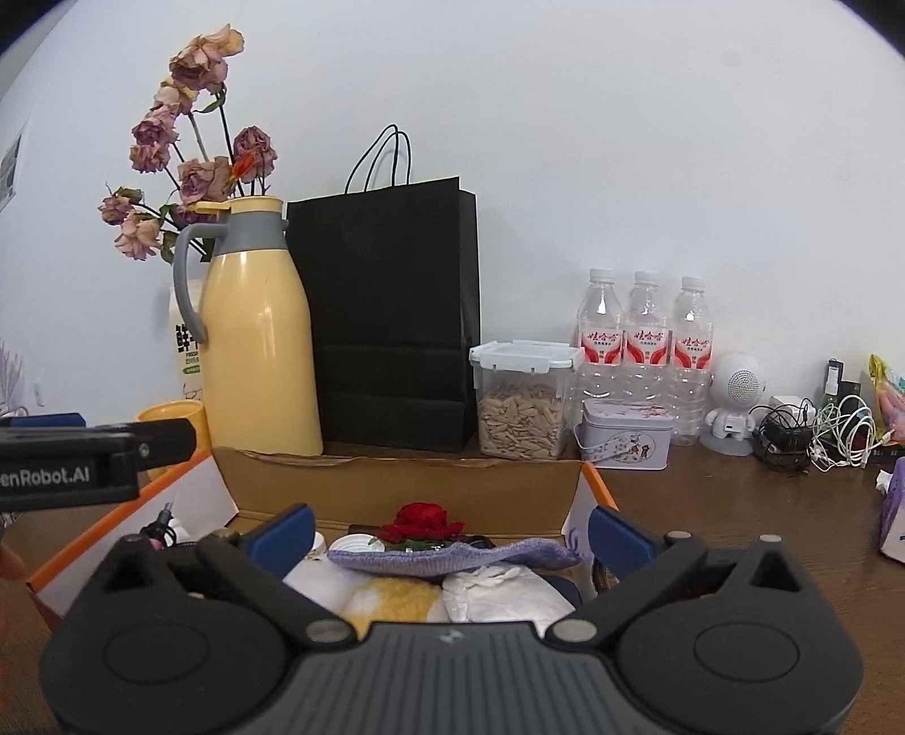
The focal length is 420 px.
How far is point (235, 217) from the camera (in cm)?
37.7
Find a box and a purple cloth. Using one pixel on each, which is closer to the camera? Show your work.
Box: at (523, 381), depth ≈ 45.7 cm
Purple cloth: at (532, 552), depth ≈ 21.6 cm
Depths: 21.6 < 45.7
Closer to the camera: purple cloth
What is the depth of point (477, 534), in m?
0.336
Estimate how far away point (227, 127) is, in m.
0.573
